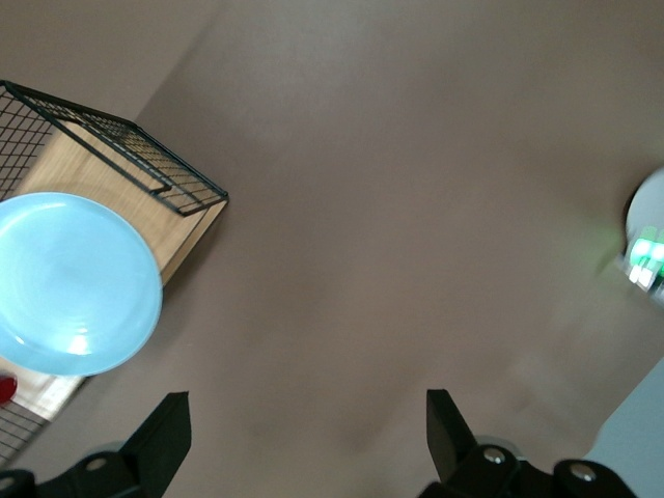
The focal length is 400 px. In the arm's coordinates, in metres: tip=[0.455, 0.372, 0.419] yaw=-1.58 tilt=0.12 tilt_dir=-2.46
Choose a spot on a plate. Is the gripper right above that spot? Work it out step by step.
Plate: pixel (73, 282)
Spot straight below the gripper: (300, 229)
Offset right in the image: about -0.228 m
Offset up in the image: about -0.017 m
Image right, in the arm's axes = (cos(yaw), sin(yaw)) = (cos(-1.58), sin(-1.58)) = (-0.009, -1.000)
Image up, in the arm's axes = (-sin(yaw), cos(yaw)) = (1.000, -0.009)
Move = offset right * image right + offset up * image up = -0.228 * (-0.009, -1.000) + (-0.017) * (1.000, -0.009) = (-0.015, 0.228) m
New position = tip + move = (0.455, 0.372) + (-0.015, 0.228) = (0.440, 0.600) m
Length of the move = sqrt((-0.015)^2 + 0.228^2) = 0.228 m
Lined up (within 0.02 m)? 0.228 >= 0.02, so no
